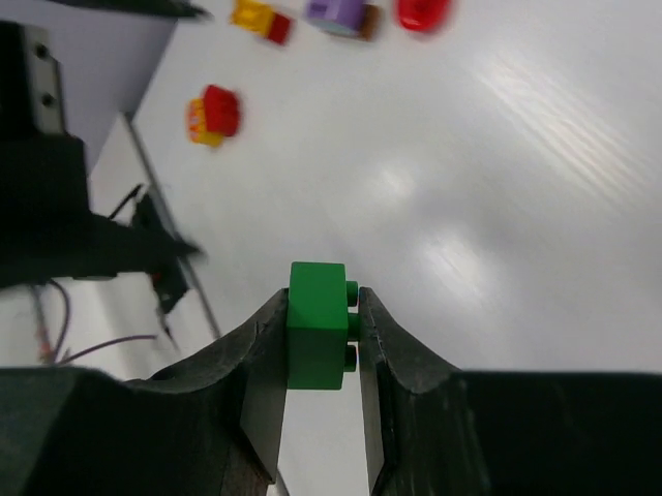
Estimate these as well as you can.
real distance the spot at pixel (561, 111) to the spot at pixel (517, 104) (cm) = 3.2
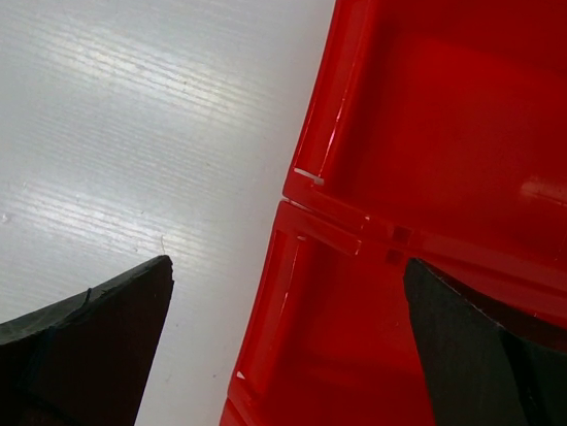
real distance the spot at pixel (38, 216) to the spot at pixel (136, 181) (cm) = 7.0
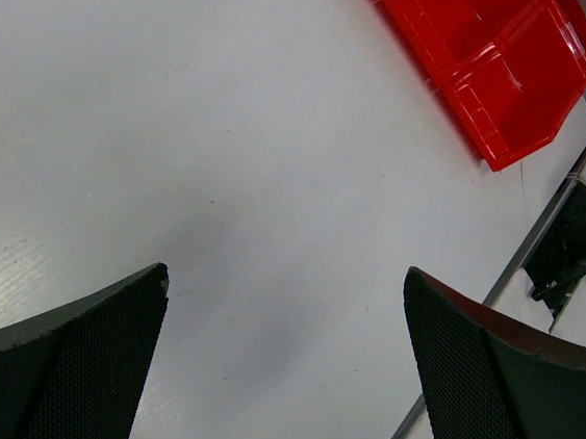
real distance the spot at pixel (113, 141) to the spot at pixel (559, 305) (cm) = 56.6
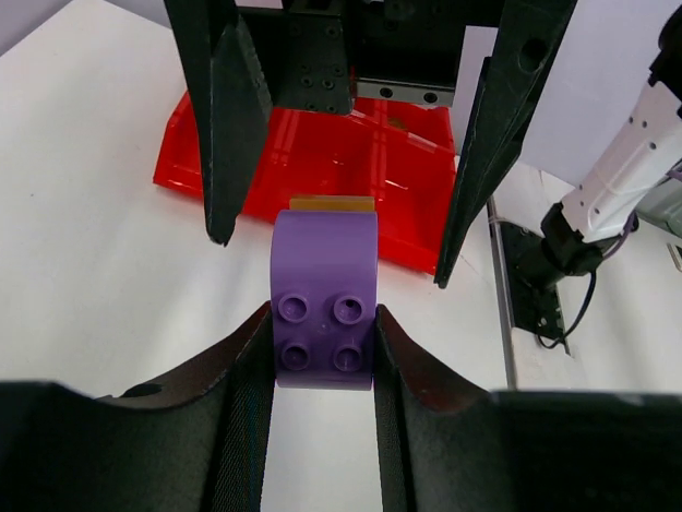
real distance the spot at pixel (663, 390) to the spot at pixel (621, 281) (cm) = 20.0
